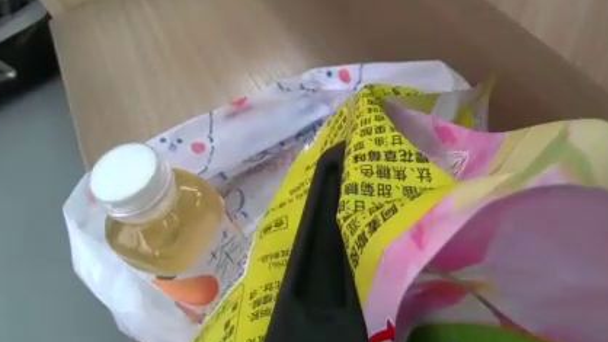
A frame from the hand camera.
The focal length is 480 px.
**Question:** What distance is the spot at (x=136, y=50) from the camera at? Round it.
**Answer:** 61 centimeters

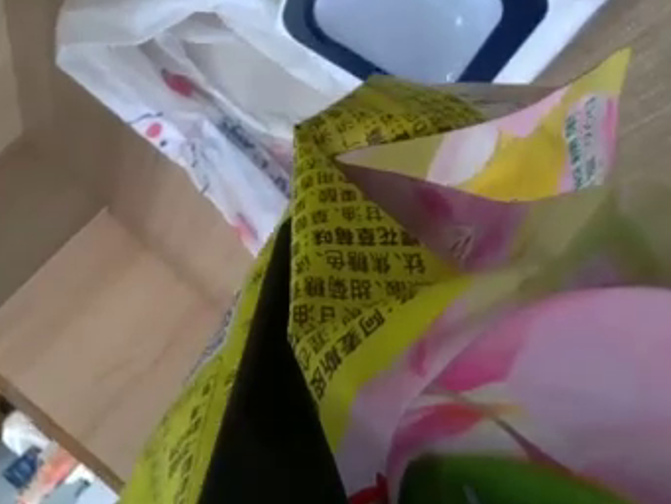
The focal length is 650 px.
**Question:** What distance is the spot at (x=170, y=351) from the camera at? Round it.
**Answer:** 82 centimeters

